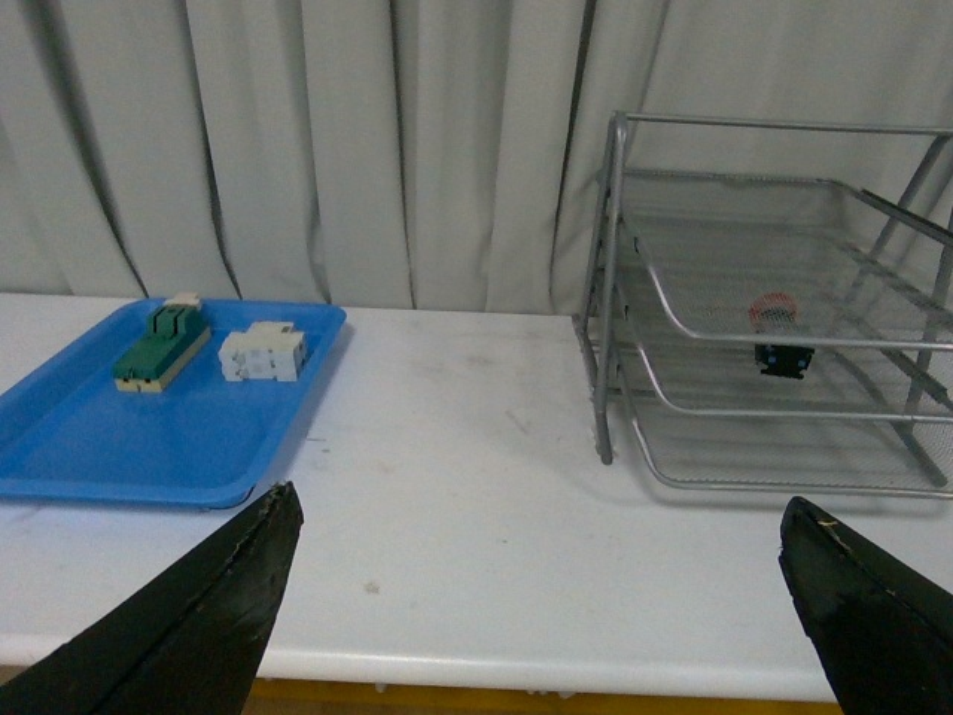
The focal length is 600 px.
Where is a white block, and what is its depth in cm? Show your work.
Pixel: (264, 353)
Opposite edges: (219, 352), (306, 352)
Size in pixels = 306 - 219 = 87 px
Real size ~ 8.4 cm
Distance from the camera = focal length * real size / size in pixels = 600 * 8.4 / 87 = 57.9 cm
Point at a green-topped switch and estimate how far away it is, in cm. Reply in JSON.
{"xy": [161, 344], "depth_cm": 60.7}
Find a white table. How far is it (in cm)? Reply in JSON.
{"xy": [460, 507], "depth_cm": 46.1}
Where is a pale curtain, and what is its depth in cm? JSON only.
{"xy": [373, 148], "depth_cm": 62.8}
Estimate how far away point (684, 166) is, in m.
0.63
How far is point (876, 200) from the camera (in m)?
0.58
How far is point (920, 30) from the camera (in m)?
0.56
